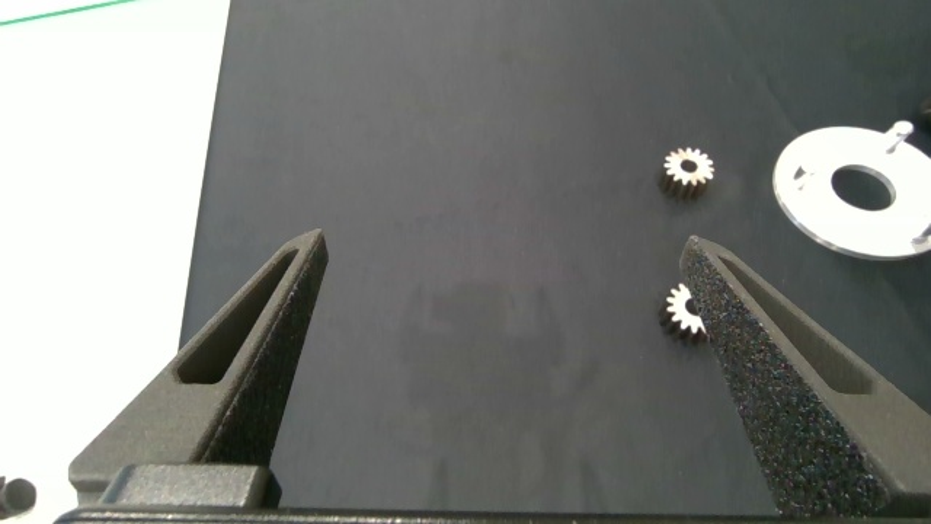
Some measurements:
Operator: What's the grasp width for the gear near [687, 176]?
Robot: 1.6 inches
